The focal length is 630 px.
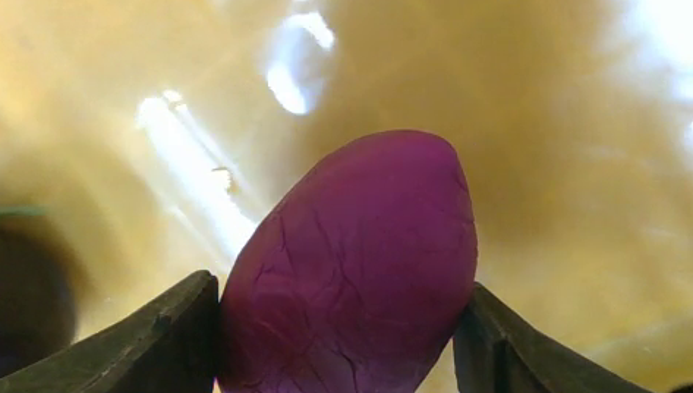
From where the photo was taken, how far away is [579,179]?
148 millimetres

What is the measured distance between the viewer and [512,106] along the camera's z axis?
144 millimetres

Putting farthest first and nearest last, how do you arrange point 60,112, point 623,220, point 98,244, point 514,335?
1. point 98,244
2. point 60,112
3. point 623,220
4. point 514,335

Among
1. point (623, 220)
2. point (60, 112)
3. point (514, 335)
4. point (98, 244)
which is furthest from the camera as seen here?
point (98, 244)

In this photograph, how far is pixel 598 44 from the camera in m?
0.133

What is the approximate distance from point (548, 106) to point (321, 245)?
64mm

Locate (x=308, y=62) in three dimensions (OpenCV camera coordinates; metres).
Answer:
(-0.009, -0.032, 0.151)

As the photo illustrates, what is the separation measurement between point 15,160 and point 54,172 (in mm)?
13

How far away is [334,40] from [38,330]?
116 mm

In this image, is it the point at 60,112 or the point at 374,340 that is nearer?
the point at 374,340

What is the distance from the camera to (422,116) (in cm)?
15.0

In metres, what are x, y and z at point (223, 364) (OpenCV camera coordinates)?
(-0.026, 0.035, 0.132)

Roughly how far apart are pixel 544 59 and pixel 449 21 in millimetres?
23

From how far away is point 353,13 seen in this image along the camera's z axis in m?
0.143

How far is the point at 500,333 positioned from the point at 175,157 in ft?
0.348

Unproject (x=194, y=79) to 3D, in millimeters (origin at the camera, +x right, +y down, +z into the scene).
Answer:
(-38, -29, 160)

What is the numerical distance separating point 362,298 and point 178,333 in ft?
0.111

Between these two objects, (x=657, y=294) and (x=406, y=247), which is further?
(x=657, y=294)

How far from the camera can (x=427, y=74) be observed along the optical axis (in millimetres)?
145

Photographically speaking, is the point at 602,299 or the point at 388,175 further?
the point at 602,299

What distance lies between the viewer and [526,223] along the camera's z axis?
0.515 feet

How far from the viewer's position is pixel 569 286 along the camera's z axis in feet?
0.532

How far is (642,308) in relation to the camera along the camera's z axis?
0.160m
